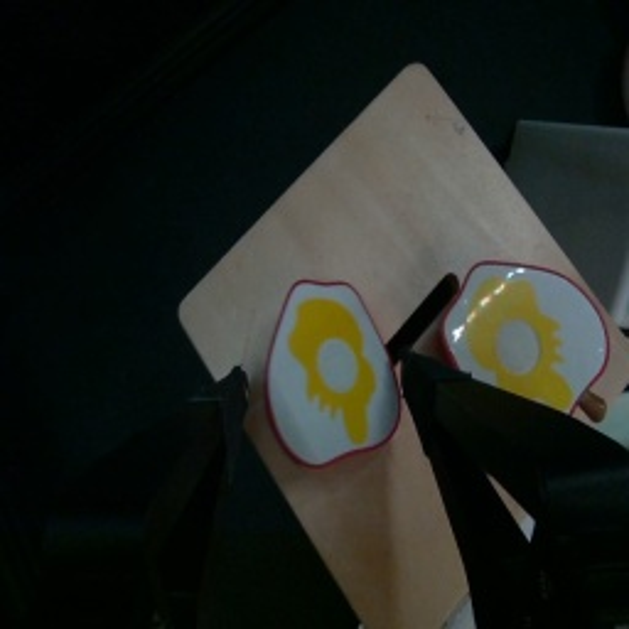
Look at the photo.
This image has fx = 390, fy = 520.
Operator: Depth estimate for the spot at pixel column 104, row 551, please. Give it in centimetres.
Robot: 6.9
